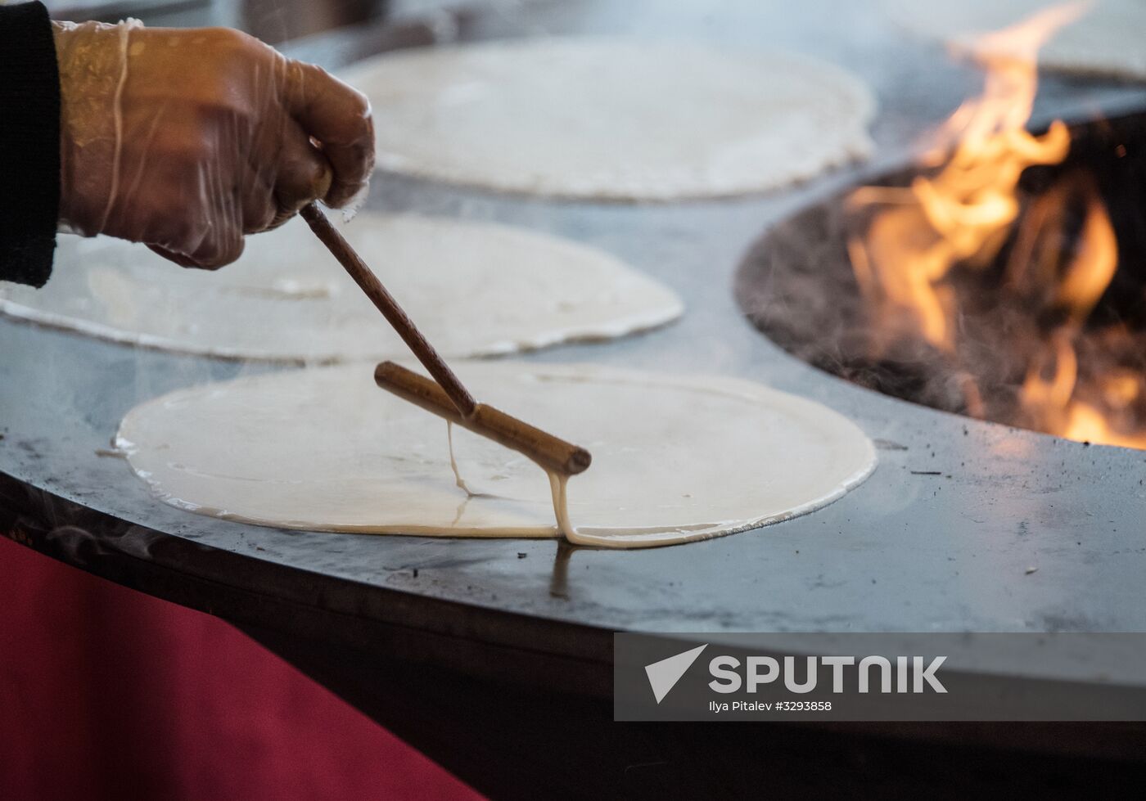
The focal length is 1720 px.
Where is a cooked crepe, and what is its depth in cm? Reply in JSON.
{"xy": [613, 116], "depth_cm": 137.2}
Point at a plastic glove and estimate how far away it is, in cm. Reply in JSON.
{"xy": [198, 137], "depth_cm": 69.5}
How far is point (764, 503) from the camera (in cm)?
75.0
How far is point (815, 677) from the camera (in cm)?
63.1
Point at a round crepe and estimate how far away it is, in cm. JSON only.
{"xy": [414, 483], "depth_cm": 77.1}
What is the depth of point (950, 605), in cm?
67.3
